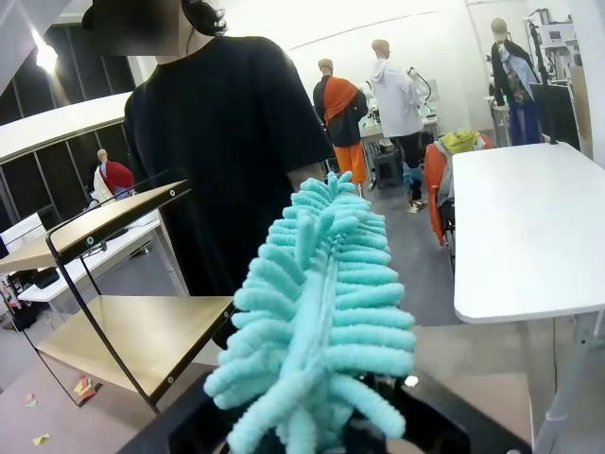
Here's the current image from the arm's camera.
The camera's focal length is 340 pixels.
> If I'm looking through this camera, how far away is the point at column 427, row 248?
The depth is 95.9 inches.
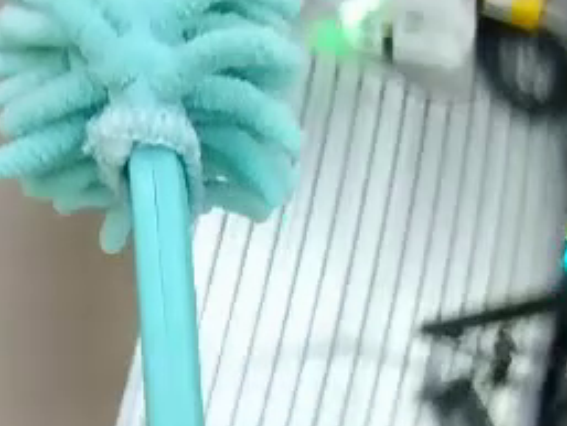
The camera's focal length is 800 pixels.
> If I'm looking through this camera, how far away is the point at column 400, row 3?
The depth is 35.6 inches.
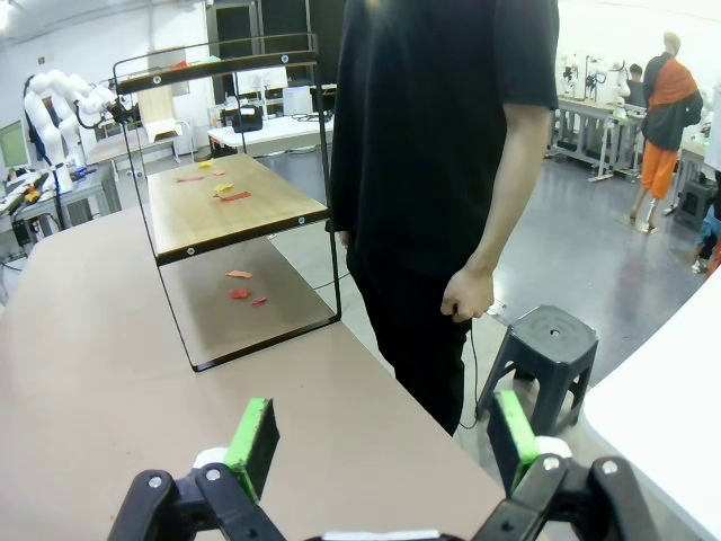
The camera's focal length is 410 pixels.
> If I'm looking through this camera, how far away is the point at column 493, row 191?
The depth is 20.7 inches.
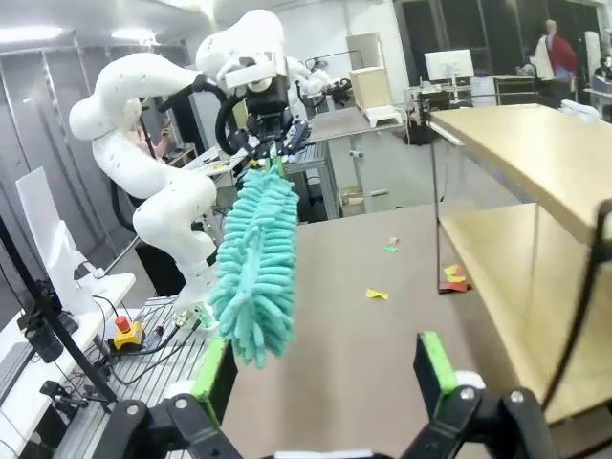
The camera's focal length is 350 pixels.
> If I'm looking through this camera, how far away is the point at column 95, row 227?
The depth is 143.7 inches.
